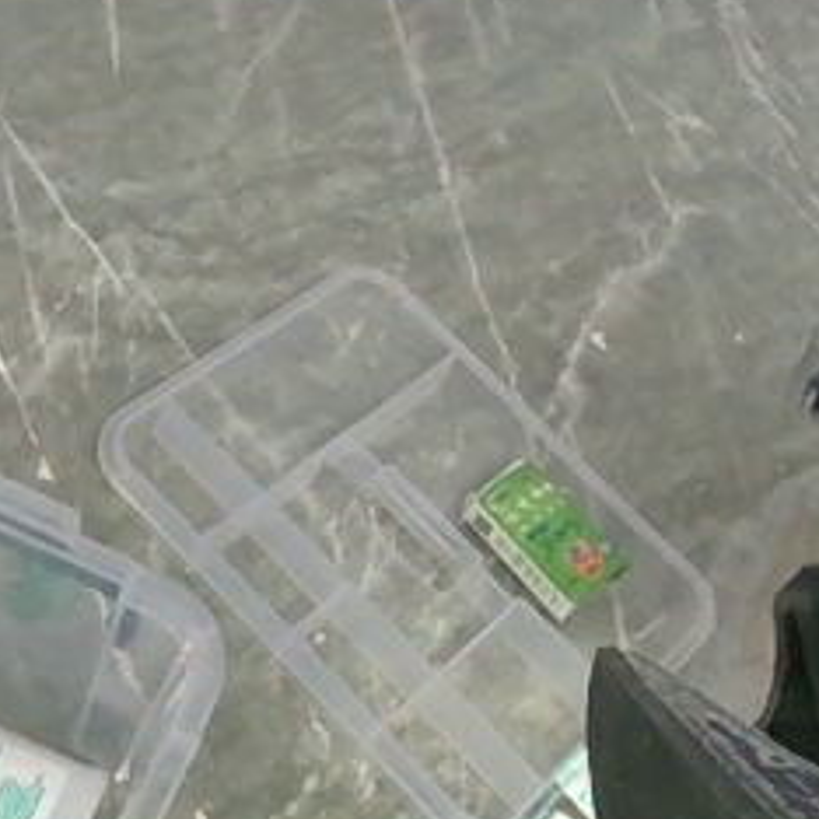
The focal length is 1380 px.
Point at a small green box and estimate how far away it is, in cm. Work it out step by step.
Position in the image: (561, 558)
Endpoints: (494, 481), (594, 593)
Span in the image = √((594 − 494)² + (593 − 481)²) = 150 px
Real span ≈ 6.0 cm
Distance from the camera = focal length × real span ÷ span in the image = 1380 × 6.0 ÷ 150 = 55.2 cm
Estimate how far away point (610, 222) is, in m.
0.656
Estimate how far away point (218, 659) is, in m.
0.353
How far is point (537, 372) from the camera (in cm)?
59.5
